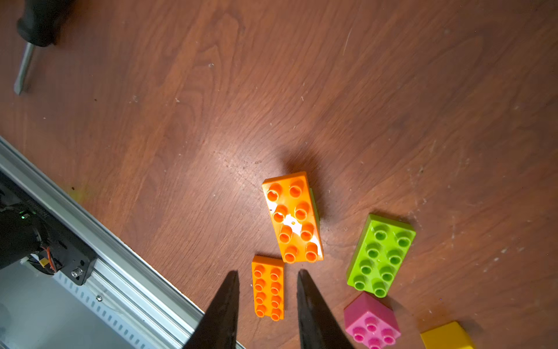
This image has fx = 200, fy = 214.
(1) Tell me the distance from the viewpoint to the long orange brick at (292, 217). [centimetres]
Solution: 14.1 cm.
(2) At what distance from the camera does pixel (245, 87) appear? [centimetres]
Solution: 15.4 cm.
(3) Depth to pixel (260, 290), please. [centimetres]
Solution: 19.1 cm.
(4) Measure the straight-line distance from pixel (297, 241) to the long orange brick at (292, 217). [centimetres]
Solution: 1.9 cm.
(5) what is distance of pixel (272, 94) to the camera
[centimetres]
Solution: 15.0 cm.
